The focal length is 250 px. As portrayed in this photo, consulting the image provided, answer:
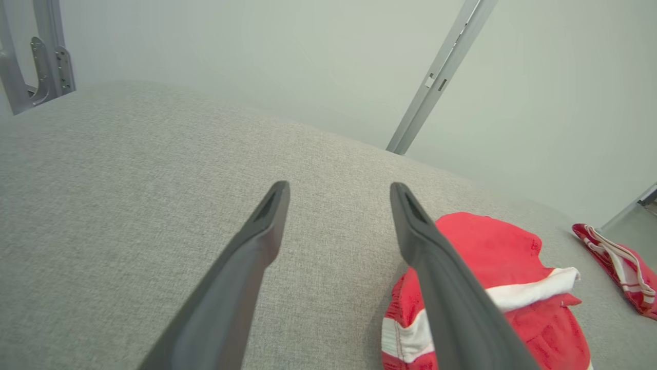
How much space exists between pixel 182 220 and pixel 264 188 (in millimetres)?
87

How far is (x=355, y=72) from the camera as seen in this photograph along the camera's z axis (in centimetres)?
68.6

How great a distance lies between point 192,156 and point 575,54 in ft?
3.19

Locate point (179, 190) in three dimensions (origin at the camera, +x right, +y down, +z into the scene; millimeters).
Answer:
(-144, 15, 237)

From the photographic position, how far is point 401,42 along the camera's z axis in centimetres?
64.3

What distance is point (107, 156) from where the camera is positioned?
24.2 centimetres

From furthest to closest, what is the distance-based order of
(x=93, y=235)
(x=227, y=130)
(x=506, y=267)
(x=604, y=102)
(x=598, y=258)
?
(x=604, y=102) → (x=598, y=258) → (x=227, y=130) → (x=506, y=267) → (x=93, y=235)

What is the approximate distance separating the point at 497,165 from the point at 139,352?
1.02 m

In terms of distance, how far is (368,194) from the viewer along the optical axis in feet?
1.09

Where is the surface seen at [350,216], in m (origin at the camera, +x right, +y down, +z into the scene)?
(0.025, 0.047, 0.288)

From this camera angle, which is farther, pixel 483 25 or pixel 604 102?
pixel 604 102

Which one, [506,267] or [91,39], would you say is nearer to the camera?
[506,267]

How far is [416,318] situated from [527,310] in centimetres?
14.3

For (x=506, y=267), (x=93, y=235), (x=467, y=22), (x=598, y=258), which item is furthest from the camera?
(x=467, y=22)

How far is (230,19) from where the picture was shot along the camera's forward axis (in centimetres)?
61.5

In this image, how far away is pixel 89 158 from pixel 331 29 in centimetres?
58.1

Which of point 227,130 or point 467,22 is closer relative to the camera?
point 227,130

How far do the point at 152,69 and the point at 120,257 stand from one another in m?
0.71

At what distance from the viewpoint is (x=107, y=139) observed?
262mm

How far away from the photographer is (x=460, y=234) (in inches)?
9.86

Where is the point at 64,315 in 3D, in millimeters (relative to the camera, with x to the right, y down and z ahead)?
(-162, 86, 140)

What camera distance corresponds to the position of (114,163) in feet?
0.78

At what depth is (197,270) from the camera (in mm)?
187
